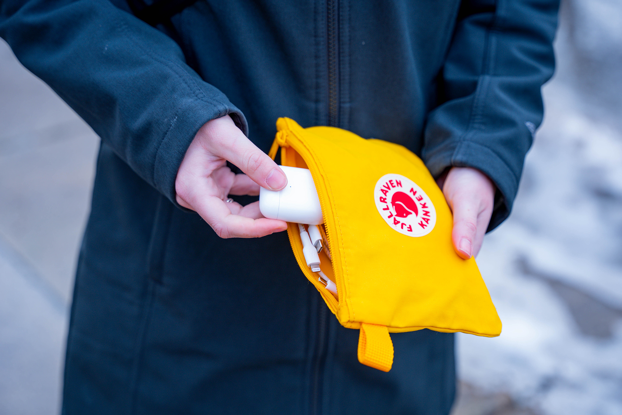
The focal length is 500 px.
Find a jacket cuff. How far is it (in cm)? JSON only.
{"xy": [185, 138], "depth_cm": 41.9}
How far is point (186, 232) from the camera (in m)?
0.534
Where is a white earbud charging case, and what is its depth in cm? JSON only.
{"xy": [293, 199], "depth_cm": 42.5}
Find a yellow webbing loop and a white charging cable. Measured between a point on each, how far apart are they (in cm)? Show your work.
Yellow webbing loop: pixel (375, 347), depth ≈ 37.1 cm
White charging cable: pixel (309, 250), depth ≈ 42.6 cm
Offset across the image ≈ 8.3 cm
Depth offset = 42.6 - 37.1 = 5.5 cm
Straight-line distance = √(offset across the image² + depth offset²) = √(8.3² + 5.5²) = 10.0 cm
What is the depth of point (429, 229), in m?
0.450
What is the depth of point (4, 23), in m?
0.454
